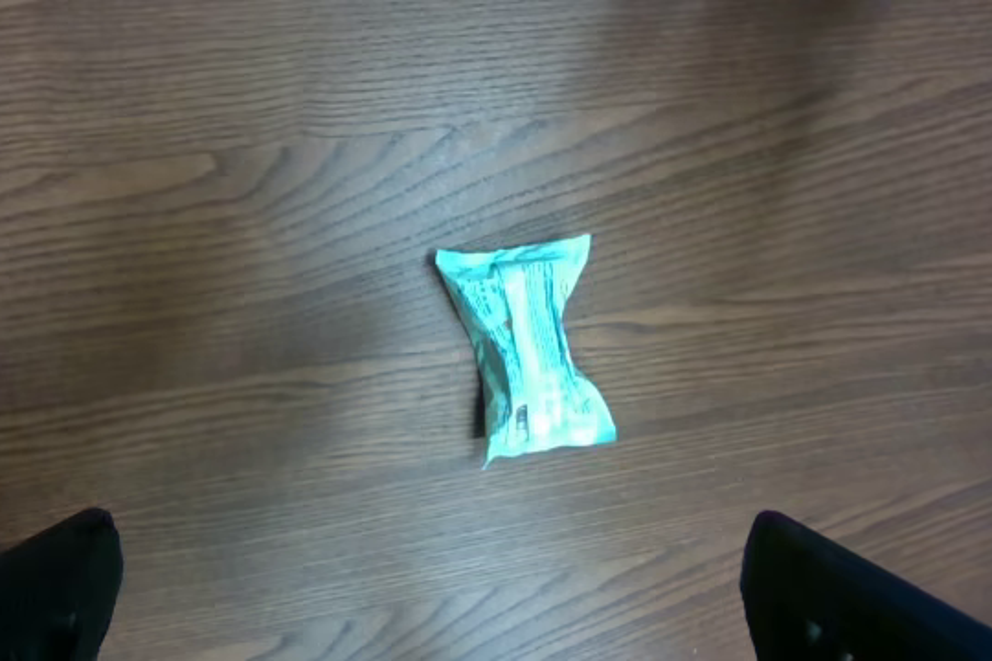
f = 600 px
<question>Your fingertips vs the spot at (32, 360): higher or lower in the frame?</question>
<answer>lower</answer>
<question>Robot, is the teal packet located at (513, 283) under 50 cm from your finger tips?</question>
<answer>yes</answer>
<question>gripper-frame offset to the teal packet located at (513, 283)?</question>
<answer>right by 5.1 cm, then down by 5.1 cm, then forward by 24.4 cm</answer>
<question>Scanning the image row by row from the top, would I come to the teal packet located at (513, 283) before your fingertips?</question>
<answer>yes</answer>
